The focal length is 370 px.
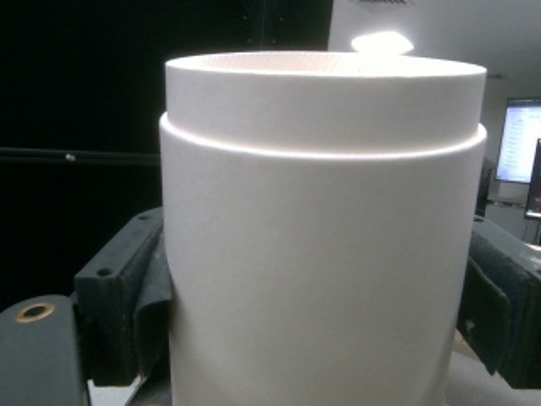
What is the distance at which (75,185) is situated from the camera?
1107 mm

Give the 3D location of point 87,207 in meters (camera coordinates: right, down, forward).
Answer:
(-0.571, 0.013, 1.142)

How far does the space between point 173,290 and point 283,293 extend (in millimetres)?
26

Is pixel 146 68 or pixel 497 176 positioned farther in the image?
pixel 497 176

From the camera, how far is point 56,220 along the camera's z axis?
108.6 cm

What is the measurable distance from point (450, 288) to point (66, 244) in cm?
124.0

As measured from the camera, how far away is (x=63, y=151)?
1.061 meters

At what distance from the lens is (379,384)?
0.064 metres

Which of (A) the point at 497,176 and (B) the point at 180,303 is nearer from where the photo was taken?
(B) the point at 180,303

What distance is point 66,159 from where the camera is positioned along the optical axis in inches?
42.03

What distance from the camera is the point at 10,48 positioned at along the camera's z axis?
36.45 inches

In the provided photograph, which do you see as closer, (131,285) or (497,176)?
(131,285)

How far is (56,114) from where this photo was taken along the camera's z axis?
3.389 feet

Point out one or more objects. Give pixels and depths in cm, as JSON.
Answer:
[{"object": "wall", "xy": [540, 61], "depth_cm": 419.7}]

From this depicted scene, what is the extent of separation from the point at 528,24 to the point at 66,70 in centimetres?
487.6

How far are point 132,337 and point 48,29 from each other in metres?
1.173

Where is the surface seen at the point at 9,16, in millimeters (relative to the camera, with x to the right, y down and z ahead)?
(-651, -466, 910)

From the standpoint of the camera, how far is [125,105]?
1.164 m
